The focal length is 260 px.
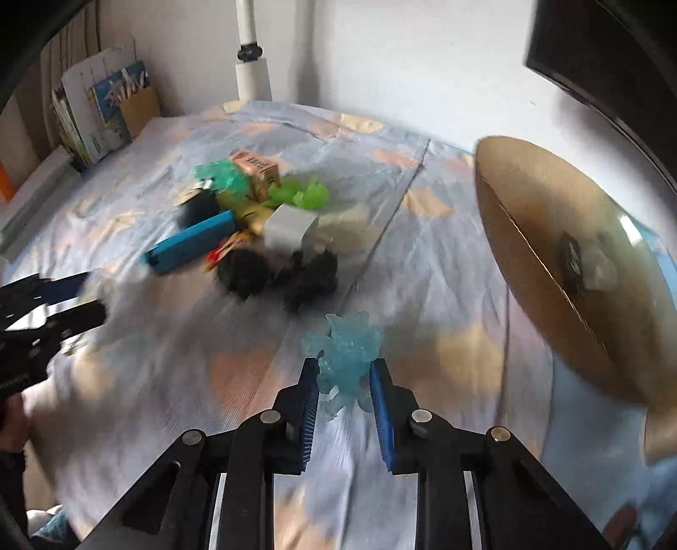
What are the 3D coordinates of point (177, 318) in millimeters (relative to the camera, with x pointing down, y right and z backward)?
(13, -111, -152)

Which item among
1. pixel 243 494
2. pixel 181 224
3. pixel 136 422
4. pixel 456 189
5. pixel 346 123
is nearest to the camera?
pixel 243 494

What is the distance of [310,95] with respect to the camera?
0.322m

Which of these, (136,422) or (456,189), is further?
(456,189)

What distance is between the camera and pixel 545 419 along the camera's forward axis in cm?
11.7

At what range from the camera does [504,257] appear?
0.122m

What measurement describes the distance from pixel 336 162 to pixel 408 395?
0.245m

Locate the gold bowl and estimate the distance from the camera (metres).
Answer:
(563, 270), 0.179 metres

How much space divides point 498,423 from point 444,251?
128 millimetres

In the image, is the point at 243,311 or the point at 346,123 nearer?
the point at 243,311

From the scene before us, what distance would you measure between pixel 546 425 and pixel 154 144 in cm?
64.6

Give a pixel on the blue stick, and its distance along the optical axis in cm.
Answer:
[191,247], 16.9 cm

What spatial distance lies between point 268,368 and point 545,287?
0.480 feet

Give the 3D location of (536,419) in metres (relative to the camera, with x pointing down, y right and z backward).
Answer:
(0.076, 0.123, -0.117)

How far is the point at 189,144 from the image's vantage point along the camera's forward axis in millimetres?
276

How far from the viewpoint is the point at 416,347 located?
0.146m

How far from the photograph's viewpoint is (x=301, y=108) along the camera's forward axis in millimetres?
278

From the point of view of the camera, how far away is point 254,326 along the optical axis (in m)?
0.151

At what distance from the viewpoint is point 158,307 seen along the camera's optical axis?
0.513ft
